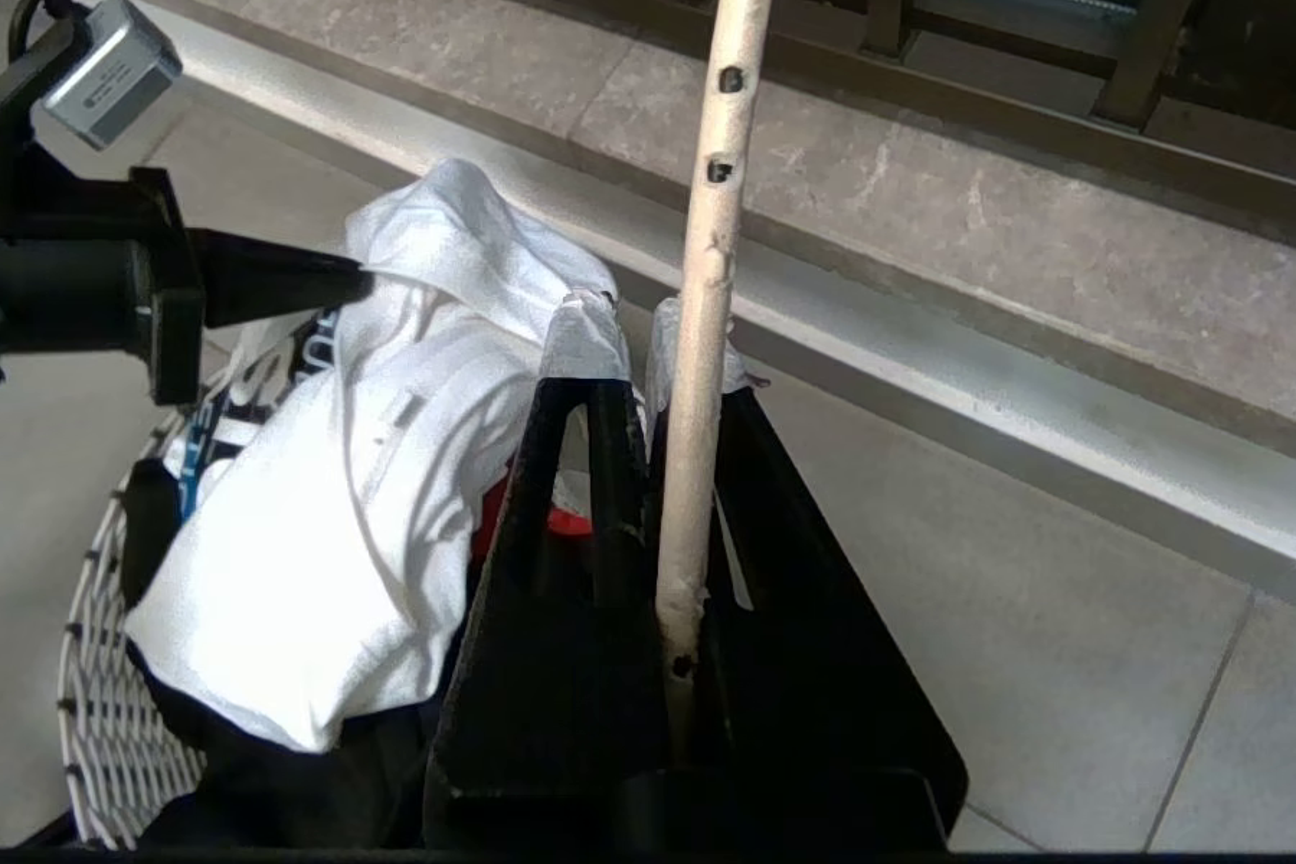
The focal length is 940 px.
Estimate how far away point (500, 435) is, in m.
0.416
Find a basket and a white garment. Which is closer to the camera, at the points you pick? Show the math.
Basket: at (133, 769), depth ≈ 51.4 cm
White garment: at (294, 622), depth ≈ 39.8 cm
Depths: 39.8 < 51.4
Closer: white garment
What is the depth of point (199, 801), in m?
0.491
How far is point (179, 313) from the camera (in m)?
0.315
